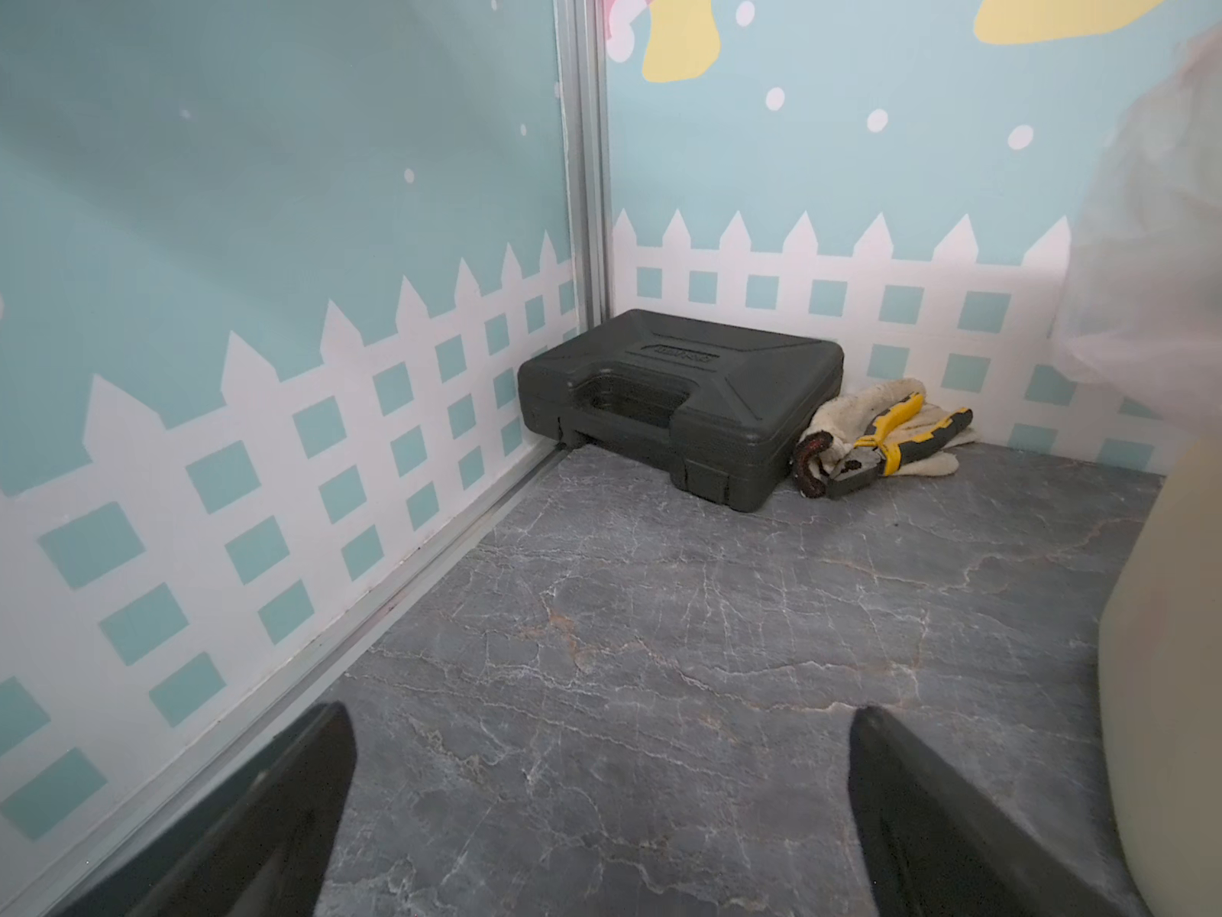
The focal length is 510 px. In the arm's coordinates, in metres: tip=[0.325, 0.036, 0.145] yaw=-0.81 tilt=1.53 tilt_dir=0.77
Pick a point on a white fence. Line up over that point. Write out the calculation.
White fence: at (21, 619)
Where the gripper would land: below the image
Gap right in the image ≈ -0.256 m
Gap up in the image ≈ 0.102 m
Image right, in the arm's axes = (cos(yaw), sin(yaw)) = (cos(-0.81), sin(-0.81)) = (0.689, -0.724)
Image up, in the arm's axes = (-sin(yaw), cos(yaw)) = (0.724, 0.689)
Move = gap right * image right + gap up * image up = -0.256 * (0.689, -0.724) + 0.102 * (0.724, 0.689) = (-0.103, 0.256) m
Goal = tip + move = (0.325, 0.036) + (-0.103, 0.256) = (0.222, 0.292) m
Distance to move = sqrt((-0.103)^2 + 0.256^2) = 0.276 m
Lined up to begin with (within 0.02 m)? 0.276 >= 0.02, so no
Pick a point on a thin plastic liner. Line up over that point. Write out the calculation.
Thin plastic liner: at (1192, 294)
Where the gripper would land: below the image
Gap right in the image ≈ 0.143 m
Gap up in the image ≈ 0.063 m
Image right, in the arm's axes = (cos(yaw), sin(yaw)) = (cos(-0.81), sin(-0.81)) = (0.689, -0.724)
Image up, in the arm's axes = (-sin(yaw), cos(yaw)) = (0.724, 0.689)
Move = gap right * image right + gap up * image up = 0.143 * (0.689, -0.724) + 0.063 * (0.724, 0.689) = (0.144, -0.060) m
Goal = tip + move = (0.325, 0.036) + (0.144, -0.060) = (0.469, -0.024) m
Distance to move = sqrt(0.144^2 + (-0.060)^2) = 0.156 m
Lined up to begin with (within 0.02 m)? 0.156 >= 0.02, so no
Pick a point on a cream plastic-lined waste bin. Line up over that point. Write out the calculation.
Cream plastic-lined waste bin: at (1197, 638)
Where the gripper would land: below the image
Gap right in the image ≈ 0.188 m
Gap up in the image ≈ 0.055 m
Image right, in the arm's axes = (cos(yaw), sin(yaw)) = (cos(-0.81), sin(-0.81)) = (0.689, -0.724)
Image up, in the arm's axes = (-sin(yaw), cos(yaw)) = (0.724, 0.689)
Move = gap right * image right + gap up * image up = 0.188 * (0.689, -0.724) + 0.055 * (0.724, 0.689) = (0.169, -0.098) m
Goal = tip + move = (0.325, 0.036) + (0.169, -0.098) = (0.494, -0.062) m
Distance to move = sqrt(0.169^2 + (-0.098)^2) = 0.195 m
Lined up to begin with (within 0.02 m)? 0.195 >= 0.02, so no
